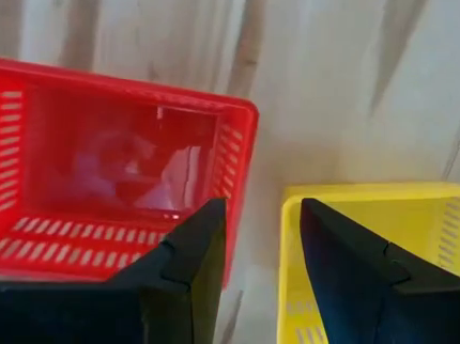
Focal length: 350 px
[INFO] camera depth of the yellow basket seen at (407,238) (meters): 0.268
[INFO] distance from fingertips to the red basket seen at (96,173) (meters): 0.165
[INFO] the yellow basket seen at (407,238) left or right of hand: right
